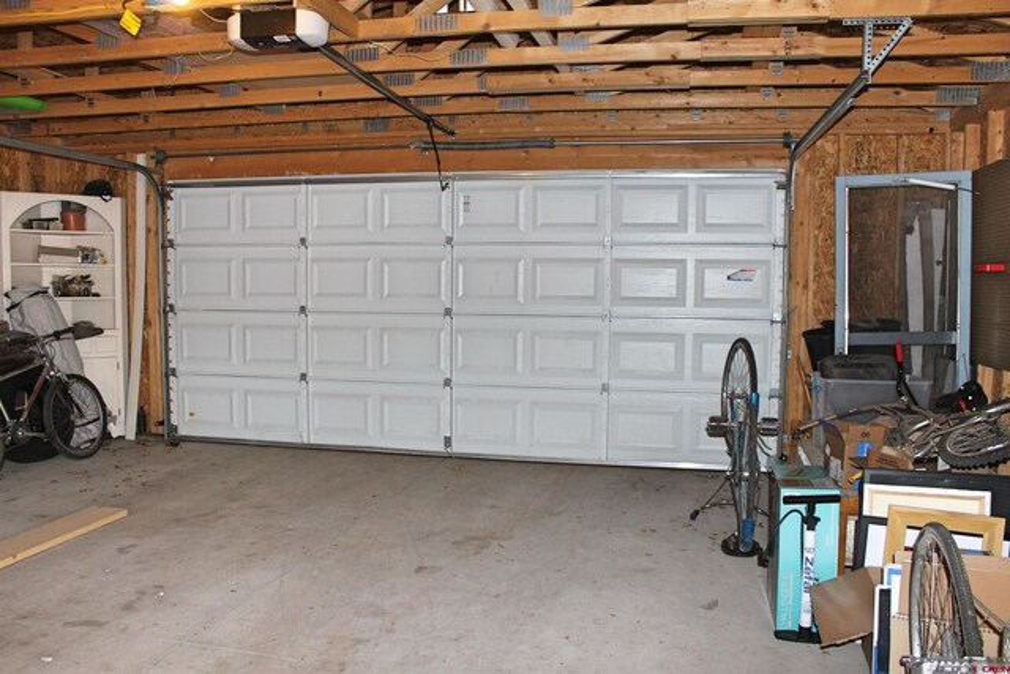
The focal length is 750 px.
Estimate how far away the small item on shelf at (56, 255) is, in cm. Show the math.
Endpoints: (36, 254), (80, 256)
Physical span ≈ 37.9 cm
Apparent span = sqrt((80 - 36)^2 + (256 - 254)^2) = 44 px
Distance = focal length * physical span / apparent span = 750 * 37.9 / 44 = 646.0 cm
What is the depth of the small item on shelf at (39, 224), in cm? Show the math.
Endpoints: (21, 223), (61, 223)
Physical span ≈ 34.3 cm
Apparent span = 61 - 21 = 40 px
Distance = focal length * physical span / apparent span = 750 * 34.3 / 40 = 643.1 cm
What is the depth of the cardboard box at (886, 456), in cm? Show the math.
Endpoints: (850, 459), (913, 462)
Physical span ≈ 30.7 cm
Apparent span = sqrt((913 - 850)^2 + (462 - 459)^2) = 63 px
Distance = focal length * physical span / apparent span = 750 * 30.7 / 63 = 365.5 cm
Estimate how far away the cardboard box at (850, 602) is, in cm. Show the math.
Endpoints: (846, 572), (846, 643)
Physical span ≈ 27.5 cm
Apparent span = 643 - 572 = 71 px
Distance = focal length * physical span / apparent span = 750 * 27.5 / 71 = 290.5 cm
